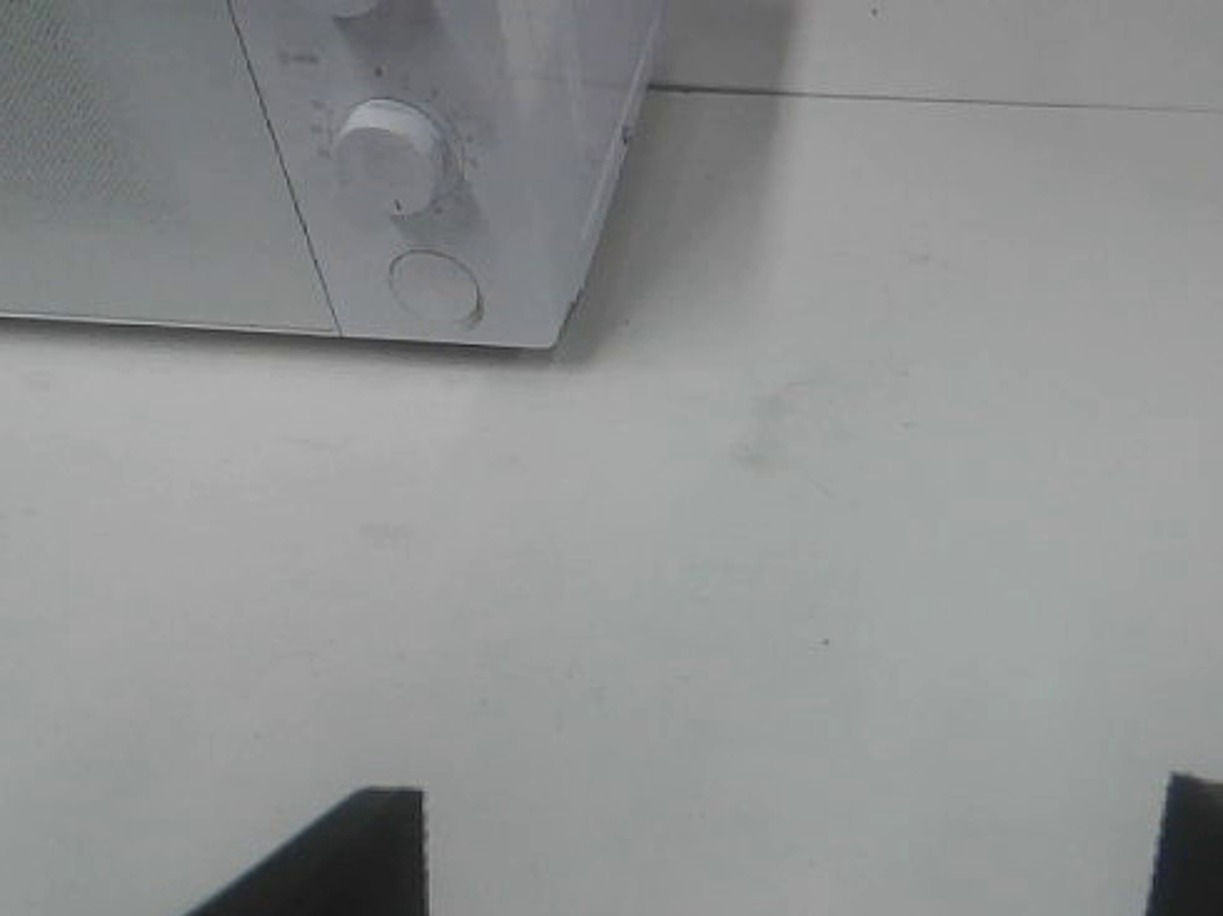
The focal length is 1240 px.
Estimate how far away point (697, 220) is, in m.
0.61
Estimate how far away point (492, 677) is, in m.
0.44
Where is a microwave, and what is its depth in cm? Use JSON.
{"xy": [330, 168], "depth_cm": 46.4}
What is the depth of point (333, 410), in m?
0.52
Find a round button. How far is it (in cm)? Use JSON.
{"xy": [435, 288], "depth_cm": 50.1}
